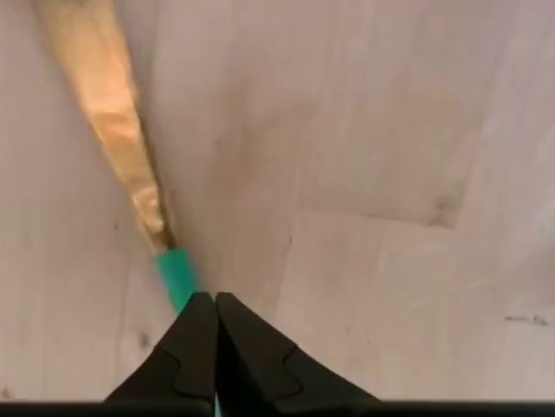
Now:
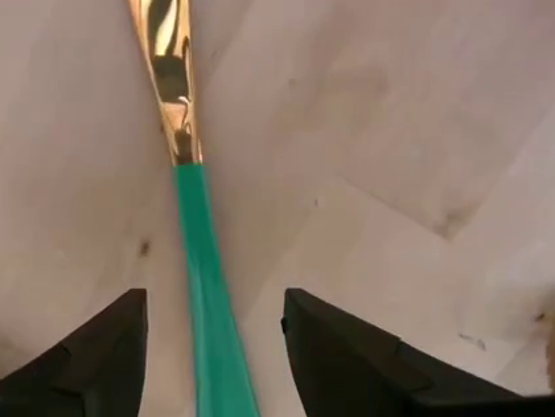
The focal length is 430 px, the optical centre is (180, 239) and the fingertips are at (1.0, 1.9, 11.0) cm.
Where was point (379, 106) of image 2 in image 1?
[315, 129]
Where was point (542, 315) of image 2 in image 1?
out of view
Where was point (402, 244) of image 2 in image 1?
[399, 249]
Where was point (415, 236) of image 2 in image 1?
[411, 235]
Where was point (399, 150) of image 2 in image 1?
[354, 161]
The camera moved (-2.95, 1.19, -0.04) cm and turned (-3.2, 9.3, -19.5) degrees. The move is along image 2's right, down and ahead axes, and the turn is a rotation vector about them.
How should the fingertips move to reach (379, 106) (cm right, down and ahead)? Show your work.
In image 1: (315, 129)
Lens distortion: small
With the camera's turn undone = (315, 129) rotated by (3.2, -9.3, 19.5) degrees = (275, 147)
Disparity in x = 275 - 379 = -104 px
Pixels from centre = 275 - 180 = 95 px
Depth = (focal length * move right - pixels from centre * move ahead) / disparity = (430 * (-2.95) - 95 * (-0.04)) / (-104) = (-1268.5 - (-3.8)) / (-104) = -1264.7 / (-104) = 12.2 cm
Right of the camera = (x - centre x) * depth / focal length = (379 - 180) * 12.2 / 430 = 5.6 cm
Down from the camera = (y - centre y) * depth / focal length = (106 - 239) * 12.2 / 430 = -3.8 cm
Offset = (right, down, depth) - fingertips = (5.6, -3.8, 12.2) - (1.0, 1.9, 11.0) = (4.6, -5.7, 1.2) cm
Between the fingers? no
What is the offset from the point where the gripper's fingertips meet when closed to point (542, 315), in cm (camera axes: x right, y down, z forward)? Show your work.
In image 1: out of view, so can't triangulate
Depth by eye: about 14.2 cm
Right of the camera: about 12.1 cm
Down from the camera: about 2.6 cm
Offset = (right, down, depth) - fingertips = (12.1, 2.6, 14.2) - (1.0, 1.9, 11.0) = (11.1, 0.7, 3.2) cm
Between the fingers? no
